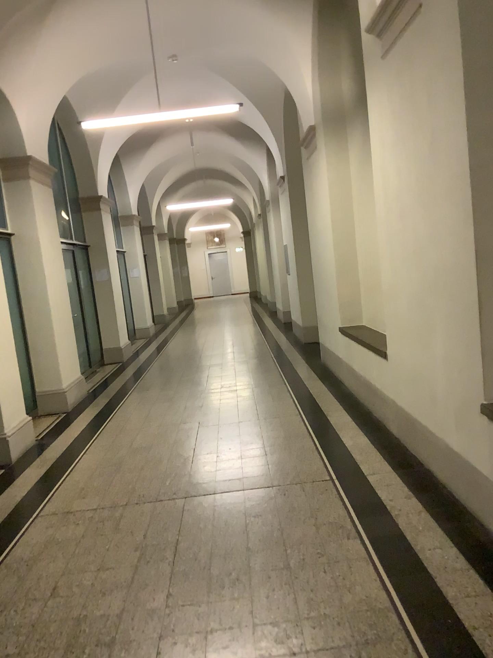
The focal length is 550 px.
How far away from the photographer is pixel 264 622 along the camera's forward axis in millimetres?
2328

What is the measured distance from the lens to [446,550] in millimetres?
2703

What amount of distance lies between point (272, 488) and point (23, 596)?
5.41 ft

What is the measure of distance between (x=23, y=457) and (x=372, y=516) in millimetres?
3060

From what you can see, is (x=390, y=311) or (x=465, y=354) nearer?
(x=465, y=354)

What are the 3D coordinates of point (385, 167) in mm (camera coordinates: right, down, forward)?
(991, -1095, 3871)

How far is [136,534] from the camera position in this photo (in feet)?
10.6

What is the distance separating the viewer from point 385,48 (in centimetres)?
362

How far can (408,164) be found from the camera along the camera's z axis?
11.2 ft

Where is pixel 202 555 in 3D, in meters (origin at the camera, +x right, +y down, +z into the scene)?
(-0.23, 1.25, 2.93)

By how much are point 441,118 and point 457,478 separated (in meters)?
2.04

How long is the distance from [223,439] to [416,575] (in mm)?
2496

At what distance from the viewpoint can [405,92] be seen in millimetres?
3318

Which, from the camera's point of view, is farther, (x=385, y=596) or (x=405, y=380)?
(x=405, y=380)

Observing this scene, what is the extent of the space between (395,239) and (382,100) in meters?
0.96

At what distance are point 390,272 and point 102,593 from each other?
2783mm

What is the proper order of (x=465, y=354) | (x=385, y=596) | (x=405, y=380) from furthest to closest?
(x=405, y=380) → (x=465, y=354) → (x=385, y=596)

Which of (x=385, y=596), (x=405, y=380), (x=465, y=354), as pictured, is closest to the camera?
(x=385, y=596)

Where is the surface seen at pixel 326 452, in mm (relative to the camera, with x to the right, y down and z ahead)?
(629, 1017, 4258)

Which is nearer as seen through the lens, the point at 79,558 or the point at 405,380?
the point at 79,558

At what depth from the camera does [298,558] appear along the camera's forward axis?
2811 mm

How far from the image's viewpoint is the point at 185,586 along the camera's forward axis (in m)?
2.66

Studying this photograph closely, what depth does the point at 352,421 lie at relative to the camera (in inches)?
191
